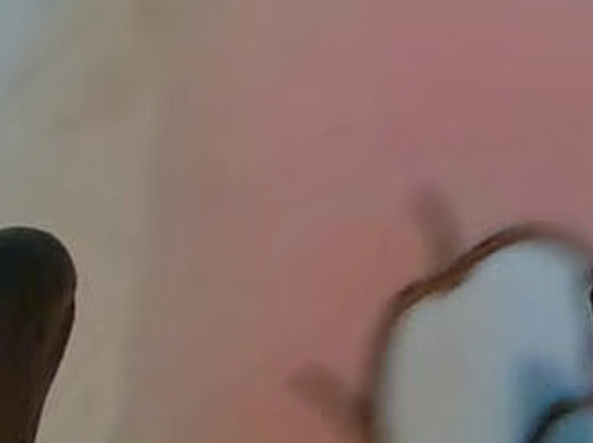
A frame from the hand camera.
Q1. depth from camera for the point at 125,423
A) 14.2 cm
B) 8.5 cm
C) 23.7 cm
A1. C

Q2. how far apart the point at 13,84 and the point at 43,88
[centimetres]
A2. 1.2 cm.

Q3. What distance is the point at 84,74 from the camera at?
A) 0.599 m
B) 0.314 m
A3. B

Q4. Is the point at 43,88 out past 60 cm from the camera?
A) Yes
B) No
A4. B

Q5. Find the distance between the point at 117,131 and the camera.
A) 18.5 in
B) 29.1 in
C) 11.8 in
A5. C

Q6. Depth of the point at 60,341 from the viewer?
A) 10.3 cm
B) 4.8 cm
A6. A

